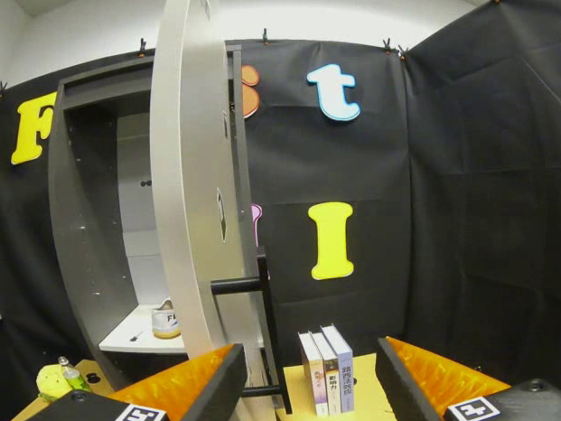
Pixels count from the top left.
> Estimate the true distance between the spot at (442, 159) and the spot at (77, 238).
About 1.130 meters.
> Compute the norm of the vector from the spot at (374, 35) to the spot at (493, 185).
Just about 0.935 meters.
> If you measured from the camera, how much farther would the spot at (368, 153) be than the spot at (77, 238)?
0.574 meters behind.
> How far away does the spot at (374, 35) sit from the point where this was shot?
Around 1.080 meters.
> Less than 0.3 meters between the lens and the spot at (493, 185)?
no
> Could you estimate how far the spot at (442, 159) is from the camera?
Its depth is about 0.948 meters.
